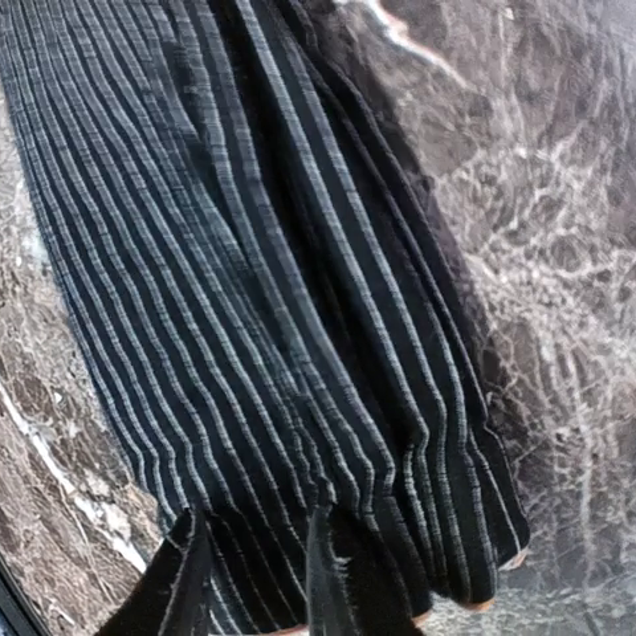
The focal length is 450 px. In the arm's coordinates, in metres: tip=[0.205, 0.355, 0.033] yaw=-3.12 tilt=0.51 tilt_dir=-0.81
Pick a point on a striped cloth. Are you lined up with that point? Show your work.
Striped cloth: at (256, 284)
Spot straight below the gripper: (274, 524)
Gap right in the picture ≈ -0.004 m
Gap up in the picture ≈ 0.059 m
Picture right, in the arm's axes = (cos(yaw), sin(yaw)) = (cos(-3.12), sin(-3.12)) = (-1.000, -0.022)
Picture up, in the arm's axes = (-sin(yaw), cos(yaw)) = (0.022, -1.000)
Move = gap right × picture right + gap up × picture up = -0.004 × (-1.000, -0.022) + 0.059 × (0.022, -1.000) = (0.005, -0.059) m
Goal = tip + move = (0.205, 0.355) + (0.005, -0.059) = (0.210, 0.296) m
Length of the move = √(0.005² + (-0.059)²) = 0.059 m
Lined up (within 0.02 m)? 0.059 ≥ 0.02, so no
